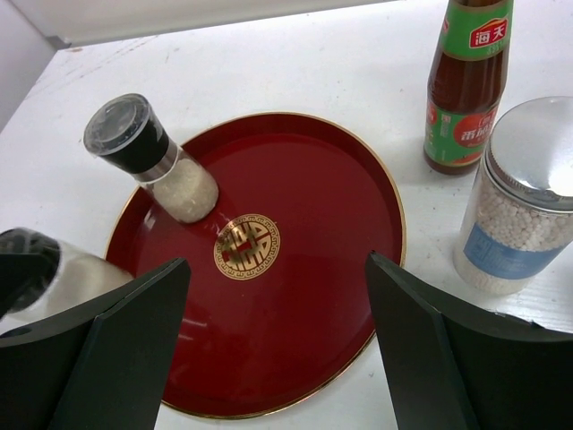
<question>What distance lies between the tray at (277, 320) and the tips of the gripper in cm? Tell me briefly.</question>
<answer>Roughly 17.2 centimeters.</answer>
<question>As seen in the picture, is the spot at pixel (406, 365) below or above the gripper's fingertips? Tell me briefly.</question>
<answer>The spot at pixel (406, 365) appears below the gripper's fingertips in the picture.</answer>
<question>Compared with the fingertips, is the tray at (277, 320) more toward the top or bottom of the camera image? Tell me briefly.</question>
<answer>The tray at (277, 320) is closer to the bottom edge than the fingertips.</answer>
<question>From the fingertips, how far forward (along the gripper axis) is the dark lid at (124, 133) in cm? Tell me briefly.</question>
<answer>14.5 centimeters along the approach axis.</answer>
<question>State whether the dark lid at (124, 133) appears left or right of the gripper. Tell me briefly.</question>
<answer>Left.</answer>
